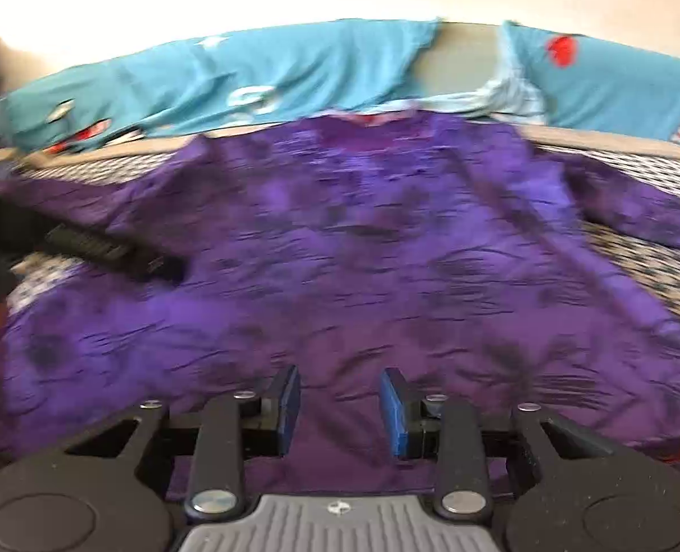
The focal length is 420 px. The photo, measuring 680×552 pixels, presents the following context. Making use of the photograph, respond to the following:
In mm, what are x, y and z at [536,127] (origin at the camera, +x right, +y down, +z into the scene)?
(279, -211, 533)

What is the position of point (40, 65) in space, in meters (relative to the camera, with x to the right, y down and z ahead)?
(-0.653, -0.462, 0.672)

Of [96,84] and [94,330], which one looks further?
[96,84]

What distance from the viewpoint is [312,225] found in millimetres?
354

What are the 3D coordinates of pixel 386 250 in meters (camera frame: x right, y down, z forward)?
(0.035, -0.019, 0.315)

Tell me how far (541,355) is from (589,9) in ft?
2.25

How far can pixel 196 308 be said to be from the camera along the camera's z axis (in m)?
0.25

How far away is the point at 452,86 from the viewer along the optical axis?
55.1 centimetres

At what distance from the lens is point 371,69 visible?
558 millimetres

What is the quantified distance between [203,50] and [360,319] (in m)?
0.57

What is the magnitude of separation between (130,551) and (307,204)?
353 millimetres

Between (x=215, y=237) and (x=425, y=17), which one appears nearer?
(x=215, y=237)

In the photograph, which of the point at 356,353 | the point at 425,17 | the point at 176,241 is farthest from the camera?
the point at 425,17

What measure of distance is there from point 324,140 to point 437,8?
12.94 inches

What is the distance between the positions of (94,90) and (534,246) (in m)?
0.73

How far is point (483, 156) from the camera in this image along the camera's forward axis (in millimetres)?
408

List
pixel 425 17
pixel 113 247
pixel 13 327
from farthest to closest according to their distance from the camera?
pixel 425 17 > pixel 13 327 > pixel 113 247

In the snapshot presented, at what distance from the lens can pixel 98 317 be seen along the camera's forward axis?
0.817 ft

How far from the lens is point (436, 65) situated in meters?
0.55

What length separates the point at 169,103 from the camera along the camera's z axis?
606 mm

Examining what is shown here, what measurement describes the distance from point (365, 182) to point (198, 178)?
0.17m

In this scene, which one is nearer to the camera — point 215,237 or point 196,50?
point 215,237

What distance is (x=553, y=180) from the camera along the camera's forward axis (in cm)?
32.8
